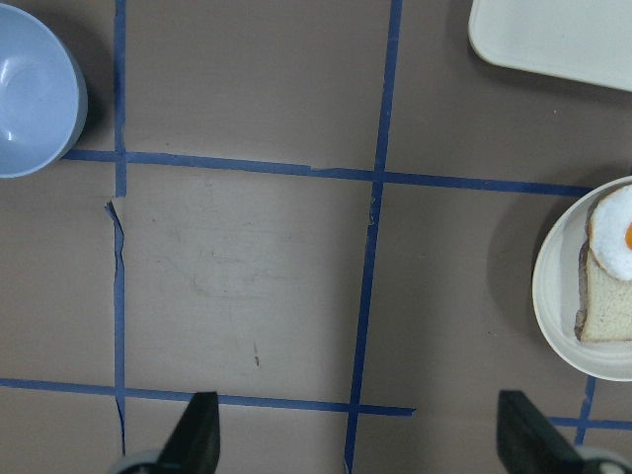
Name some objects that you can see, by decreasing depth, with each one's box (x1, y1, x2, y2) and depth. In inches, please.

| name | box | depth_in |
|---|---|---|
| white plate | [532, 177, 632, 381] | 17.3 |
| bread slice | [575, 242, 632, 343] | 17.1 |
| blue bowl | [0, 4, 88, 178] | 16.1 |
| white tray | [469, 0, 632, 91] | 15.9 |

